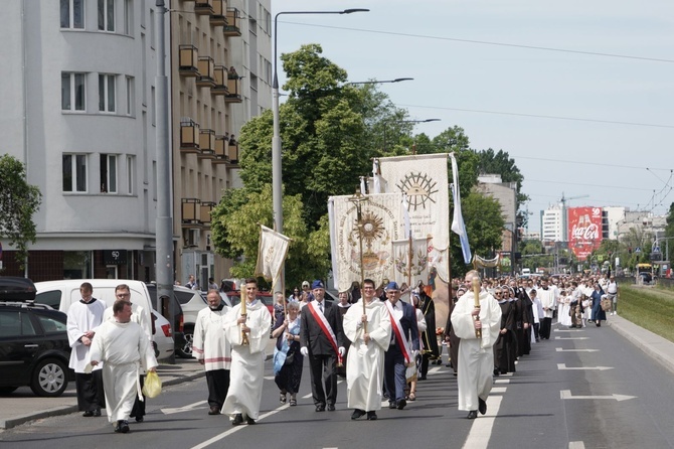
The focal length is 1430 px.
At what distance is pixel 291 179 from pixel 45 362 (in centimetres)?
3442

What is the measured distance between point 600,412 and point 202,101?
50.3 meters

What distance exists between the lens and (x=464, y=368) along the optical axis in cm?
1742

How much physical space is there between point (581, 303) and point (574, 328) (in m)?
1.21

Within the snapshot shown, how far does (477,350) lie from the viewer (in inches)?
691

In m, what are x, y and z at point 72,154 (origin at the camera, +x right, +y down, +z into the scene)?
(-9.21, -2.44, 49.94)

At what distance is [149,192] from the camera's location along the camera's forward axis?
5394 cm

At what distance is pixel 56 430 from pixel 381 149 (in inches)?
2106

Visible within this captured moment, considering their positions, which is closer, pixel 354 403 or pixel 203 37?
pixel 354 403

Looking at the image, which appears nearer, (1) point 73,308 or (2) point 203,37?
(1) point 73,308

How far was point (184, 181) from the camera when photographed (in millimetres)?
63000

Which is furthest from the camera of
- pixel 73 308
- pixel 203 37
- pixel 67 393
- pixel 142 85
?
pixel 203 37

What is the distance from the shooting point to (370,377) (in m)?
17.7

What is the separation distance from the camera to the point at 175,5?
201 feet

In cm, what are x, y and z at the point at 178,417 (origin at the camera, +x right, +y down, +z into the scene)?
(-206, 251, 1864)

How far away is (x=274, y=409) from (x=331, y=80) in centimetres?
3757

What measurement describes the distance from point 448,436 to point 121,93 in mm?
37319

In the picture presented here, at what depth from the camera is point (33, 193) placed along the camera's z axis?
129 feet

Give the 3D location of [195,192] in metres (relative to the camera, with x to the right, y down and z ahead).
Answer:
(-6.39, -1.43, 64.75)

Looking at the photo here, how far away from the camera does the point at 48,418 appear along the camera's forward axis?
18.9 m

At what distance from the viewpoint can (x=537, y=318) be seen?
42594 mm

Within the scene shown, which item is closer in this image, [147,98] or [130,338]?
[130,338]

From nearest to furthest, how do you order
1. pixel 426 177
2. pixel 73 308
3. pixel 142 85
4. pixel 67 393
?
pixel 73 308 → pixel 67 393 → pixel 426 177 → pixel 142 85
